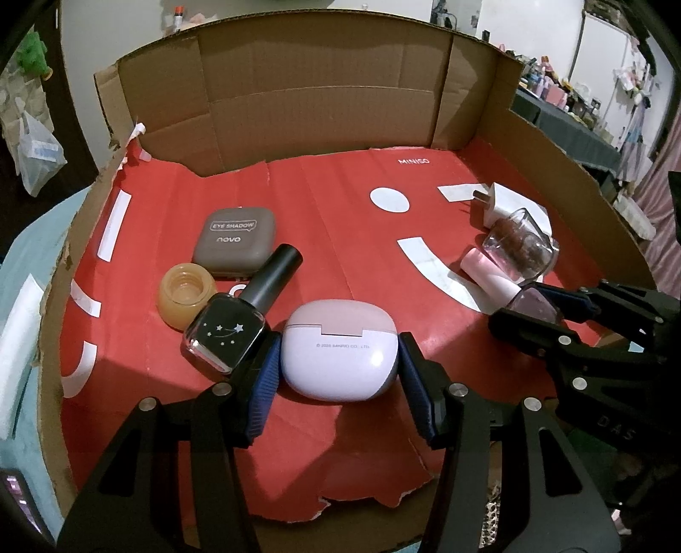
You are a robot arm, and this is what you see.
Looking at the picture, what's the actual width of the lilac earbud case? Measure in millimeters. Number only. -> 48
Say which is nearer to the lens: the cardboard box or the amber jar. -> amber jar
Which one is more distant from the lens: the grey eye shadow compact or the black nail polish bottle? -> grey eye shadow compact
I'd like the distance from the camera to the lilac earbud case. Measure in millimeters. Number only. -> 98
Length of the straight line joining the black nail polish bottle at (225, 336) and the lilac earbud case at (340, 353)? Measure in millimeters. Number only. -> 52
